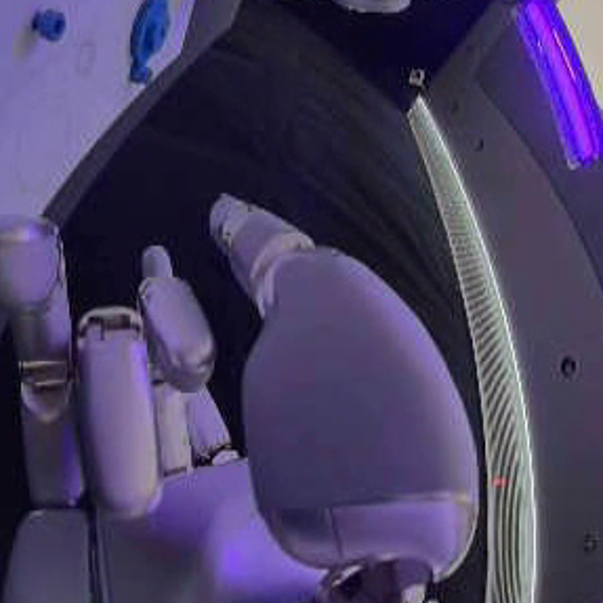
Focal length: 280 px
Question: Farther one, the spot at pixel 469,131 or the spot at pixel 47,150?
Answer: spot at pixel 469,131

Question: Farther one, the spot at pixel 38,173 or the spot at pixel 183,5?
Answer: spot at pixel 183,5

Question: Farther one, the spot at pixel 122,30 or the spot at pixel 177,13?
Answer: spot at pixel 177,13

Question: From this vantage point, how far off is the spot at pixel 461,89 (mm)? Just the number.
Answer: 2333

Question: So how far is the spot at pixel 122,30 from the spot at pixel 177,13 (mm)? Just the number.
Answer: 145

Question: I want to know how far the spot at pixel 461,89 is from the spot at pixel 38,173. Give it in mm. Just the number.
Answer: 3270

